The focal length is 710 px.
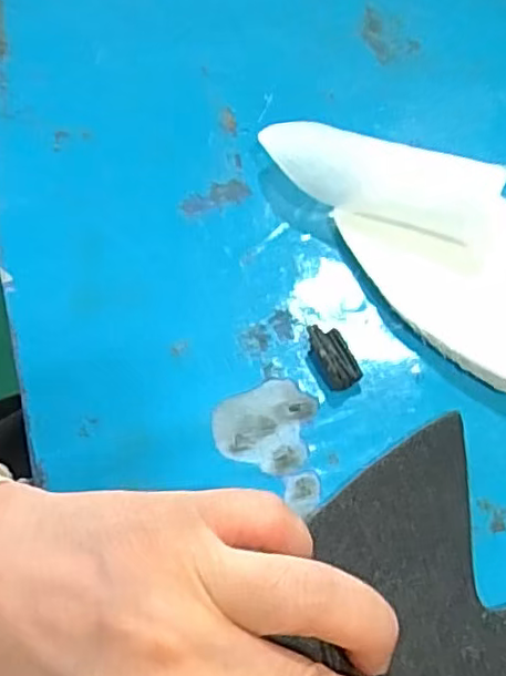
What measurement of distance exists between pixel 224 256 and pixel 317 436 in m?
0.083

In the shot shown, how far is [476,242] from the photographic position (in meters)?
0.261

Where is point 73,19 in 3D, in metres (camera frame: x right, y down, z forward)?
(-0.084, -0.149, 0.351)

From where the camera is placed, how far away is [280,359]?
259mm

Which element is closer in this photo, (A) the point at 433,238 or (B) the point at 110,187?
(A) the point at 433,238

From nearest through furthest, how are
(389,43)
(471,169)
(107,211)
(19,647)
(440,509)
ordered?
(19,647) < (440,509) < (471,169) < (107,211) < (389,43)

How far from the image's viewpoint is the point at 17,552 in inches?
7.58

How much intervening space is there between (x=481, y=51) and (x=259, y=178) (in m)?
0.113

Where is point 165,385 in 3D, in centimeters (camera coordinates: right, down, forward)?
(-3.2, 1.8, 25.9)

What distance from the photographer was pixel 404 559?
0.215m

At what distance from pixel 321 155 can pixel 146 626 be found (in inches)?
7.22

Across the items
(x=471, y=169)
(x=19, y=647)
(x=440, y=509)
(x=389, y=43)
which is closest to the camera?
(x=19, y=647)

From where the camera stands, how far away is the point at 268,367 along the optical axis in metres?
0.258

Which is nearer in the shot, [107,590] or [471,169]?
[107,590]

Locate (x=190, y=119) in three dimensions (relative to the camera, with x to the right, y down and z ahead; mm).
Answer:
(-26, -93, 315)

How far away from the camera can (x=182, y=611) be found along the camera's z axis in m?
0.176

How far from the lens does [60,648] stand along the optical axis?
17.5 cm

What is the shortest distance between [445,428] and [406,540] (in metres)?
0.040

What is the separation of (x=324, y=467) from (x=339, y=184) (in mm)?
107

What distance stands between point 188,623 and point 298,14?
0.280 metres

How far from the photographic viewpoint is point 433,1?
13.17 inches

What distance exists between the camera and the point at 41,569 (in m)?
0.189

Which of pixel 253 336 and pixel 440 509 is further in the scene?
pixel 253 336
